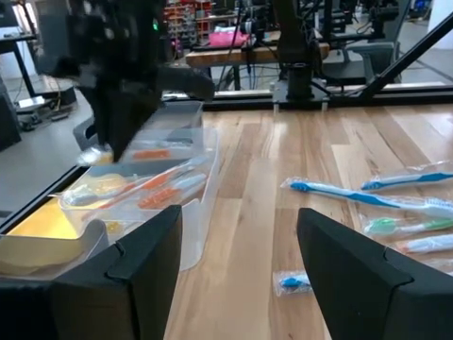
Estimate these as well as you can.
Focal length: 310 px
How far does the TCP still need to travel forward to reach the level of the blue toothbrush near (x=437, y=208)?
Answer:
0.199 meters
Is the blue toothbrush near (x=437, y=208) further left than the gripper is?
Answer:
no
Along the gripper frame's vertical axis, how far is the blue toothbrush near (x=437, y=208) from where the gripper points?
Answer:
0.092 meters down
